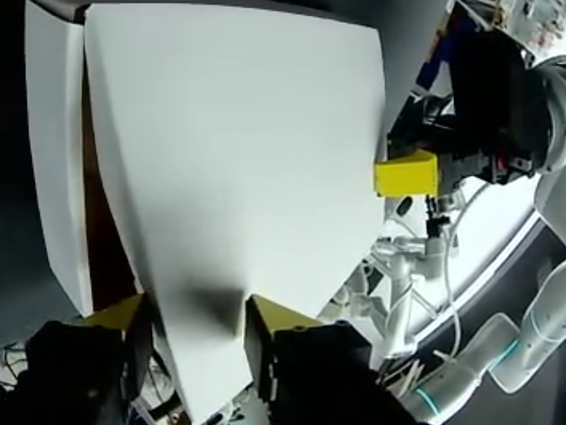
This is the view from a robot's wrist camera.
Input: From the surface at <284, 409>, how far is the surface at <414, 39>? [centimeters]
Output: 49.8
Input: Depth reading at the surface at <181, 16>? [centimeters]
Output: 7.2
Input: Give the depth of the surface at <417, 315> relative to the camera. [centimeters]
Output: 514.2
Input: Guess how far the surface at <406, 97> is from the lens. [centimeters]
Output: 59.1
